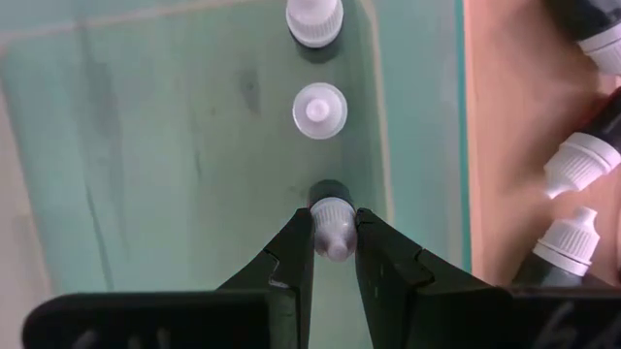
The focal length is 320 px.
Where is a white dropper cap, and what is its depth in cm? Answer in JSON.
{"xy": [320, 103], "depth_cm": 9.1}
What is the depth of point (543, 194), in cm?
13.1
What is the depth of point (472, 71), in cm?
12.7
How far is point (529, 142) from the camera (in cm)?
12.9
